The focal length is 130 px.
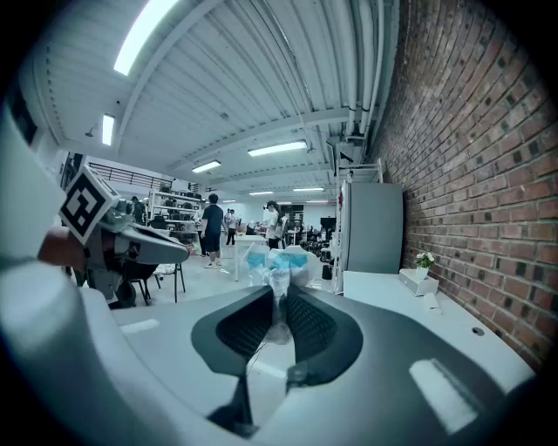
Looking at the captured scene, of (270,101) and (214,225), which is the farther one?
(214,225)

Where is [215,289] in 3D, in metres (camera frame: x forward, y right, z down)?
(1.798, -1.027, 1.079)

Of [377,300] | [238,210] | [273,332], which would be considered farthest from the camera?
[238,210]

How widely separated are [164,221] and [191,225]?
43.43 inches

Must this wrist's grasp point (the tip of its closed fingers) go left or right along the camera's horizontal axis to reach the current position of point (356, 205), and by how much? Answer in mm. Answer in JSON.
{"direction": "right", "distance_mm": 665}

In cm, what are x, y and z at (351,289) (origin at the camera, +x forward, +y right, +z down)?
(62.2, 38.5, 37.7)

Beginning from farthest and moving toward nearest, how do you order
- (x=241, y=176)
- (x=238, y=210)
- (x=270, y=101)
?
(x=238, y=210) → (x=241, y=176) → (x=270, y=101)

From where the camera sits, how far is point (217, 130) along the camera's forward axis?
2187 millimetres

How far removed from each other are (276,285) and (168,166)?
17.929 feet

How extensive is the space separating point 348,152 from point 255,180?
122.38 inches

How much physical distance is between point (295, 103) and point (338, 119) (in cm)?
69.1

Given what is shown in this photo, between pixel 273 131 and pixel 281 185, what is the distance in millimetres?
2649

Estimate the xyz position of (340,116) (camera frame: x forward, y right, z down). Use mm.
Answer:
(1538, 869, -1543)

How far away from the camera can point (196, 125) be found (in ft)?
6.368

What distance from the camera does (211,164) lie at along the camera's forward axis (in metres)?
3.001

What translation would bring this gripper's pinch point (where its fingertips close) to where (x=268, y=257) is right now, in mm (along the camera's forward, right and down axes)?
(7, -4, -21)

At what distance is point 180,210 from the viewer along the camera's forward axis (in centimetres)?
399.5

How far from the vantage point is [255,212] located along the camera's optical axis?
4.905 m

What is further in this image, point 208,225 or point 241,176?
point 241,176

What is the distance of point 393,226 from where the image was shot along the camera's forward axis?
3.058ft

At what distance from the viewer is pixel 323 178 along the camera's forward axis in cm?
425.6

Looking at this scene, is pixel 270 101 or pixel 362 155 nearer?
pixel 270 101

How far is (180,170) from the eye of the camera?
3.650m

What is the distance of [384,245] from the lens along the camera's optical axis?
956 mm

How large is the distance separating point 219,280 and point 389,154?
318.4 cm

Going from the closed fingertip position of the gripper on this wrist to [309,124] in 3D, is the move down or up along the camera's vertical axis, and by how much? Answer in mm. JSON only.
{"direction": "up", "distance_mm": 1581}

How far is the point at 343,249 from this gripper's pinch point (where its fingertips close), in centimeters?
115.7
